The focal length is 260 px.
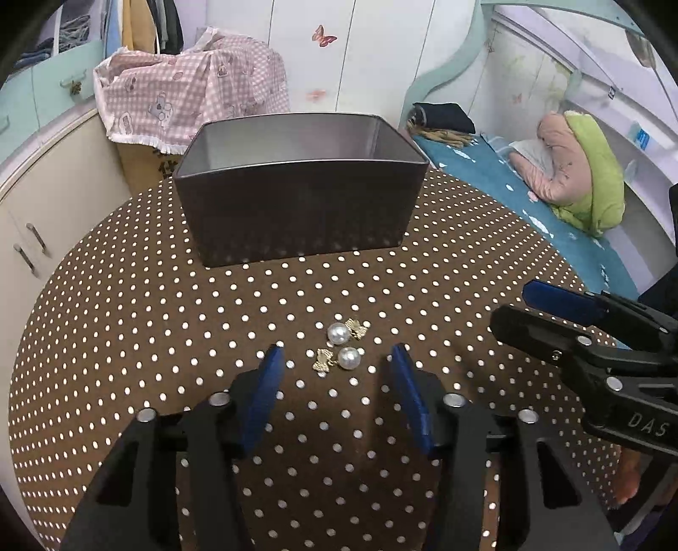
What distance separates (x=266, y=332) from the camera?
13.7 cm

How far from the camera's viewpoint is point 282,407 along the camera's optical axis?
4.47 inches

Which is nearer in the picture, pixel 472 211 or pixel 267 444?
pixel 267 444

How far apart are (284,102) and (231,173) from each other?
123.9cm

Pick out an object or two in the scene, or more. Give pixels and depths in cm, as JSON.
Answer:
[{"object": "brown dotted table", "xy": [127, 322], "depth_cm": 12.5}, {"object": "pink checked cloth", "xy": [191, 93], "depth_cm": 48.5}, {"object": "grey metal tin", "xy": [297, 204], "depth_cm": 13.8}, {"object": "teal cover", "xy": [530, 204], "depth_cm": 92.1}]

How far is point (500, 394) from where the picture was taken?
125mm

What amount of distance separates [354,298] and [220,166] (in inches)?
6.21

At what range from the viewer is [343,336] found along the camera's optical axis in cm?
13.2

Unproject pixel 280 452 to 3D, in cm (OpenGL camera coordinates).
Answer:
(-2.7, -7.7, -10.0)

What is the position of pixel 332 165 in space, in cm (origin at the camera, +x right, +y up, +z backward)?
(-0.4, 6.0, -12.3)

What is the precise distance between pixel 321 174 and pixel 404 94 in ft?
4.980

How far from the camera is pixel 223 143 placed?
174mm

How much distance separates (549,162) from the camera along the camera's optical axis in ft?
3.007

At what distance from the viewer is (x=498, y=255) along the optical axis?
200 mm

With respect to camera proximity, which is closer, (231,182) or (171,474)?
(171,474)

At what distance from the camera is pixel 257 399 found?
76 mm

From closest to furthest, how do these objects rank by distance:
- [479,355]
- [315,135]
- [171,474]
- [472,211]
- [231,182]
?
1. [171,474]
2. [231,182]
3. [479,355]
4. [315,135]
5. [472,211]

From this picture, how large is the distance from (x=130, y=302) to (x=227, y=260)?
0.076 meters
